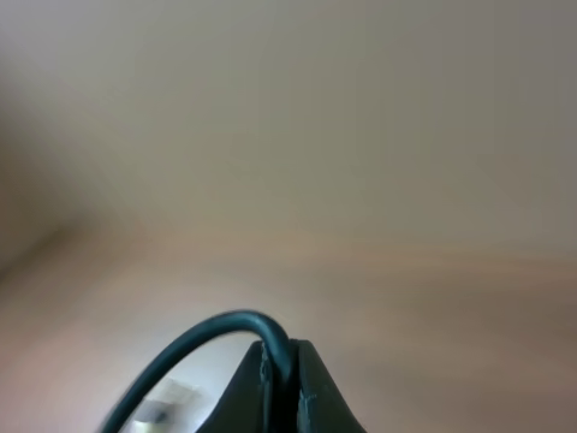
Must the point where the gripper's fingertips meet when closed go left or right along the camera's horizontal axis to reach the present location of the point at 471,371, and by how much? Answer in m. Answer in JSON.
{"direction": "right", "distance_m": 0.184}

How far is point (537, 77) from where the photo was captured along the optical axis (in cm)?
36.9

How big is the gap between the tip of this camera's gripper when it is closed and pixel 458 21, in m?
0.38

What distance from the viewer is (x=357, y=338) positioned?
45.4 centimetres

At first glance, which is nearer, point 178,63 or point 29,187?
point 178,63

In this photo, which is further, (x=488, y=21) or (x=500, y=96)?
(x=500, y=96)

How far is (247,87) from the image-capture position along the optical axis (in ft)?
1.68

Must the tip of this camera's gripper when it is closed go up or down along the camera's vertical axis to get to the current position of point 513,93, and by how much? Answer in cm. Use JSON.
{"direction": "up", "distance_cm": 15.7}

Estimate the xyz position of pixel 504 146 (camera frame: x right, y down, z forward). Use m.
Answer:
(0.234, -0.076, 0.423)

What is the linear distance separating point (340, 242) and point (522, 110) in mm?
293

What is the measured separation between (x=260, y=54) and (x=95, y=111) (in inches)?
14.19

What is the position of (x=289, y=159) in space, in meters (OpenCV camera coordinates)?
(0.001, -0.082, 0.560)

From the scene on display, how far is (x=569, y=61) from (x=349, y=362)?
1.194 feet

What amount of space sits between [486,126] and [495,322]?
0.696 feet

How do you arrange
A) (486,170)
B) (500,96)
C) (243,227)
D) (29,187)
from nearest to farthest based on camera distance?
1. (500,96)
2. (486,170)
3. (243,227)
4. (29,187)

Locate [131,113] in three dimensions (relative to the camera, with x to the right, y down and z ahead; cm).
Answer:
(-25.8, -16.9, 63.5)

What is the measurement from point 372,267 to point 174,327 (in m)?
0.29

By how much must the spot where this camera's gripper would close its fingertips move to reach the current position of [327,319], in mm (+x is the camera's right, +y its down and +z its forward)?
(50, 94, 393)

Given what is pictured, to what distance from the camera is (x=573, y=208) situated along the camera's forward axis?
43.6 cm

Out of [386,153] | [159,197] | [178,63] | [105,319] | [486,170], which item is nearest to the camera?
[486,170]

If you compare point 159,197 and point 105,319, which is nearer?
point 105,319

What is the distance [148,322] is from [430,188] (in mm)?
436

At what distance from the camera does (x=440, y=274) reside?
494mm

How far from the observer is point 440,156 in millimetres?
462

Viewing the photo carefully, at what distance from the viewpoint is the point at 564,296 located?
425 mm

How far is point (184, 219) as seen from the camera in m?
0.77

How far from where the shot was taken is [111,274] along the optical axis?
68.9 centimetres
